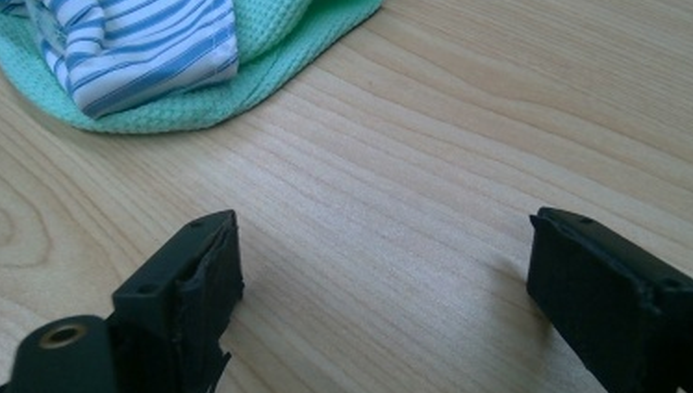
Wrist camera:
> What distance is the point at (377, 69) from the camera at (cm)? Roughly is fine. Tell me briefly.
Roughly 14 centimetres from the viewpoint.
> The point at (173, 321) is how far from the camera (cm)? Roughly is fine. Answer in a sentence.
The depth is 6 centimetres.
> checking depth order, the point at (506, 114) or the point at (286, 301) nearer the camera? Tell me briefly.
The point at (286, 301).
> Does the point at (323, 60) or the point at (501, 245) sit farther from the camera? Answer in a sentence.
The point at (323, 60) is the more distant one.
> Guess how far the point at (660, 21) is from the lens. In cm, please. Roughly is fine. Tell me briefly.
Around 16 centimetres.
